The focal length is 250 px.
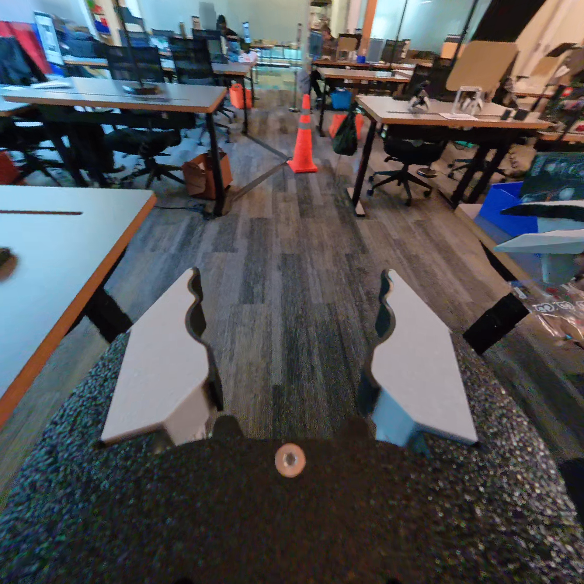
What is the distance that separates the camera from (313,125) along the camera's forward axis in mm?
4368

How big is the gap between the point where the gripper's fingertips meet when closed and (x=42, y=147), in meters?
3.201

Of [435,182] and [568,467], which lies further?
[435,182]

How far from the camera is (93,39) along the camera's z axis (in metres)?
3.232

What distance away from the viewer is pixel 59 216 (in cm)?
70.6

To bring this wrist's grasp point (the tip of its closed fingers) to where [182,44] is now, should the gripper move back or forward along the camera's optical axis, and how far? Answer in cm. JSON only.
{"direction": "forward", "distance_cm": 253.5}

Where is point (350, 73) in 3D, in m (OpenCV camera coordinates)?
(0.833, -3.087, 3.466)

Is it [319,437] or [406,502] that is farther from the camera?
[319,437]

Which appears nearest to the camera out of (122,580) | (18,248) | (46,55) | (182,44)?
(122,580)

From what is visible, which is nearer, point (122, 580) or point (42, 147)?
point (122, 580)

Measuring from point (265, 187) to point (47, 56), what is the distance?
2.062 metres

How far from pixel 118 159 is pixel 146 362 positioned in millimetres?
3807

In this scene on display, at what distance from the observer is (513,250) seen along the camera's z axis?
0.832 feet

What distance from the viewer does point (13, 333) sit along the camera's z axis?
0.440 metres

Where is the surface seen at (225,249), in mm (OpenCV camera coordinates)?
(-505, -323, 1854)

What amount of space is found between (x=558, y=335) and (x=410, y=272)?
129.0 centimetres

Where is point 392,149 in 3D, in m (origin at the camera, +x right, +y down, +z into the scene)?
(0.933, -1.329, 2.280)

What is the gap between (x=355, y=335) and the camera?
139.0 centimetres

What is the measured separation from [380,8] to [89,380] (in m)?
7.672

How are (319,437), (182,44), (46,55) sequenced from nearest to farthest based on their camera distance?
(319,437)
(46,55)
(182,44)

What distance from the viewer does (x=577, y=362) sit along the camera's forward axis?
133.0cm

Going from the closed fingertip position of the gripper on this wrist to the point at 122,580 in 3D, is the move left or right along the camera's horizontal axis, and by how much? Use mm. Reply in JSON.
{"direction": "left", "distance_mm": 25}

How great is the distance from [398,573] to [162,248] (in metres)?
2.067

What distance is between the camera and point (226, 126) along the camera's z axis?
11.927ft

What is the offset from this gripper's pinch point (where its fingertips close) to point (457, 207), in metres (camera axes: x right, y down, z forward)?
(0.634, -0.308, 0.784)

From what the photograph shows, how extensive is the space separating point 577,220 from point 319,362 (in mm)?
1092

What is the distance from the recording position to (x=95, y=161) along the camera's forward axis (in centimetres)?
208.3
